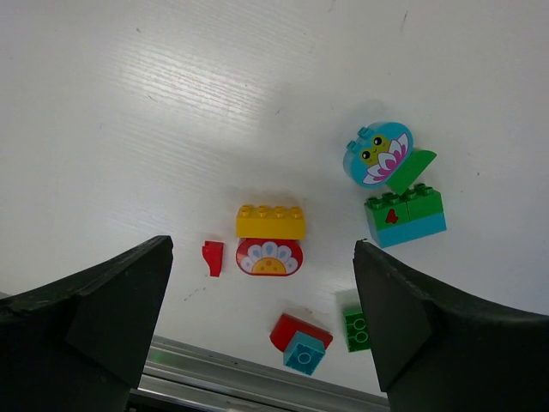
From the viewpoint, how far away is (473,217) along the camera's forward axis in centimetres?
34.3

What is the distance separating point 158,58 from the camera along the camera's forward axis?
11.78 inches

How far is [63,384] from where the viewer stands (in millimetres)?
76

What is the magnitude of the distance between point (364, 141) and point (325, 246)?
0.377 feet

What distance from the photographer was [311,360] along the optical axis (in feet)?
1.115

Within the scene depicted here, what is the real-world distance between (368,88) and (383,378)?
26.5cm

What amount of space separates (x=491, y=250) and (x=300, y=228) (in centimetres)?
21.1

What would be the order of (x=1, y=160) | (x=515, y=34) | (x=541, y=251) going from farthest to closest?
(x=541, y=251), (x=1, y=160), (x=515, y=34)

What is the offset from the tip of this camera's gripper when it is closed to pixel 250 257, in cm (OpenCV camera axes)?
(-1.6, 2.9, 16.8)

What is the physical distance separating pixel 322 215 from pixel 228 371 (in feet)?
0.739

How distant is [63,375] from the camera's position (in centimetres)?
7.5

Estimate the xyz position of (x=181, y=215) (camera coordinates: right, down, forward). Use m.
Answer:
(-0.093, 0.006, 0.338)

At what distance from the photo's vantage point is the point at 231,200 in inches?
13.17

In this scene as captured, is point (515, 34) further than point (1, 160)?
No

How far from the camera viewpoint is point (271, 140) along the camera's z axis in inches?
12.58

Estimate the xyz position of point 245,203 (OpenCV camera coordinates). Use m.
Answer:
(-0.029, -0.005, 0.336)

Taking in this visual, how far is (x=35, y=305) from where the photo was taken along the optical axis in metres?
0.072

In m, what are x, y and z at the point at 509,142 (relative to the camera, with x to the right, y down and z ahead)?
(0.227, -0.064, 0.323)

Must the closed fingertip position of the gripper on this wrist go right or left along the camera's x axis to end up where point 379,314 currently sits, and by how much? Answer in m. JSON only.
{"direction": "right", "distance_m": 0.041}

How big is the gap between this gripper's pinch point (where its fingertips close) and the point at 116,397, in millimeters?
76

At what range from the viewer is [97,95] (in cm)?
30.7

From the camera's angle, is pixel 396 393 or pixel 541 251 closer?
pixel 396 393

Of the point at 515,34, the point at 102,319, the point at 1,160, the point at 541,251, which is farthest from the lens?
the point at 541,251

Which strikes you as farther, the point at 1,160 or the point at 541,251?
the point at 541,251

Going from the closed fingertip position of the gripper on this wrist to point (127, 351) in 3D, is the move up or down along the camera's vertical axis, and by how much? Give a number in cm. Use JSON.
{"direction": "down", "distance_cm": 2.9}

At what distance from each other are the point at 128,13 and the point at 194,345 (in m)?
0.338

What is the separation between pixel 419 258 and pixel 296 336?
0.152 m
